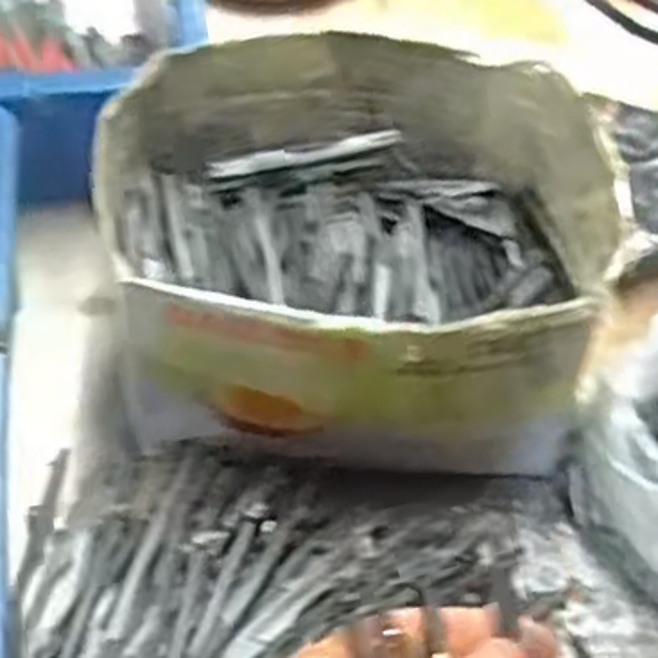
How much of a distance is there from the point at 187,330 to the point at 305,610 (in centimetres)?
10.4

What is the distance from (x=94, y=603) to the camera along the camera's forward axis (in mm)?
369

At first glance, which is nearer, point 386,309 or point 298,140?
point 386,309

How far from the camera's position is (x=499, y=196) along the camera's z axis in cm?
46.9

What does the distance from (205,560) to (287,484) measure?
5.1 centimetres

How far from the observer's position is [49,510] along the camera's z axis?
0.406 m

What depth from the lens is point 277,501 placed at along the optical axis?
0.407m

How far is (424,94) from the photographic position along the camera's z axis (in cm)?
46.4

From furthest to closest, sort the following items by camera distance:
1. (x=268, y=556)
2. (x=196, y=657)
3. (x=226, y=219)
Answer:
(x=226, y=219)
(x=268, y=556)
(x=196, y=657)

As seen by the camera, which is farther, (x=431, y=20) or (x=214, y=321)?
(x=431, y=20)

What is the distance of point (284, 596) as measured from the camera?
0.375 m

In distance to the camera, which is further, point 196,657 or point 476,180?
point 476,180

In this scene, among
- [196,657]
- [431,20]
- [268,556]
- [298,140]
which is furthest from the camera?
[431,20]

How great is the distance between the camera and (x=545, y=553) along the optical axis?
408 millimetres

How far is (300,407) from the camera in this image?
1.270 feet

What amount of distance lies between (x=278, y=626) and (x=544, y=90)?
22.2cm

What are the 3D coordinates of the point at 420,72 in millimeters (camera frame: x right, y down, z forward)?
(36, -101, 458)

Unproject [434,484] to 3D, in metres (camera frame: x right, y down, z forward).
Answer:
(0.041, 0.060, 0.429)

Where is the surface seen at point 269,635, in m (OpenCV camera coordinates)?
(-0.020, 0.102, 0.362)

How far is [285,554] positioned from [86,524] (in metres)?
0.074

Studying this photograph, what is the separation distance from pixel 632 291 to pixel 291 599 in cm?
21.9

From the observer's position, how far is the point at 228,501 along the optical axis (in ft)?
1.308

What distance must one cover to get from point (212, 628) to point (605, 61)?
0.394 metres
